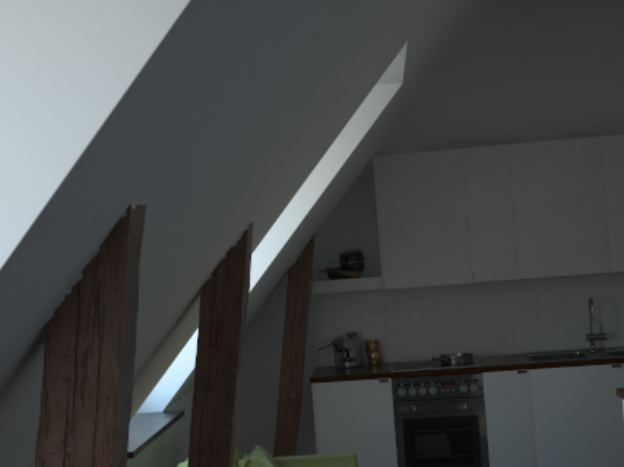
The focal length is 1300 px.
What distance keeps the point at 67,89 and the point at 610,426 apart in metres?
7.16

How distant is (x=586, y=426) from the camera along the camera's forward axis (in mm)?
8488

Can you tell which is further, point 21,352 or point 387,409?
point 387,409

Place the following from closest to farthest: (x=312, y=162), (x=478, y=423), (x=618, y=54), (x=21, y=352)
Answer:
(x=21, y=352)
(x=312, y=162)
(x=478, y=423)
(x=618, y=54)

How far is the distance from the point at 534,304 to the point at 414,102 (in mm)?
1644

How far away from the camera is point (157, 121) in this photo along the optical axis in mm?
2141

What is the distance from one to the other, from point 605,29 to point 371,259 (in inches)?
88.8

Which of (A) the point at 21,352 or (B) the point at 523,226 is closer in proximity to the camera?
(A) the point at 21,352

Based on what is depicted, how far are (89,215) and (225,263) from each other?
2354mm

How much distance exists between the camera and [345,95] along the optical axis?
15.2 feet

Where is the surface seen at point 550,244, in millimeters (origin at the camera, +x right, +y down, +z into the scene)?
(1573, 76, 8790)

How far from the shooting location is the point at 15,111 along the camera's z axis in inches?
72.6

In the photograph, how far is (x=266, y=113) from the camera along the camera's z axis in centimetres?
319

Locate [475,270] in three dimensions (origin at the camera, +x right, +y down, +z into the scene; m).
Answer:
(1.09, 0.25, 8.82)

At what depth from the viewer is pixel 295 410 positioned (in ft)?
28.6

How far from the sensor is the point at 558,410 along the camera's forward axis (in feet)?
27.9

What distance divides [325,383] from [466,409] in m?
0.93

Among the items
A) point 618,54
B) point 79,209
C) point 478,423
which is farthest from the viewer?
point 618,54

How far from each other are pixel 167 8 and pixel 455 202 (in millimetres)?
7093

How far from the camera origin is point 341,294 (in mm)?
9324

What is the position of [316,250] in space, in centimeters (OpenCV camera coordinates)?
(3, 12, 934)

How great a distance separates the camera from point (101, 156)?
1.95 m

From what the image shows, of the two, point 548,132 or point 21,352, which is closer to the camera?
point 21,352
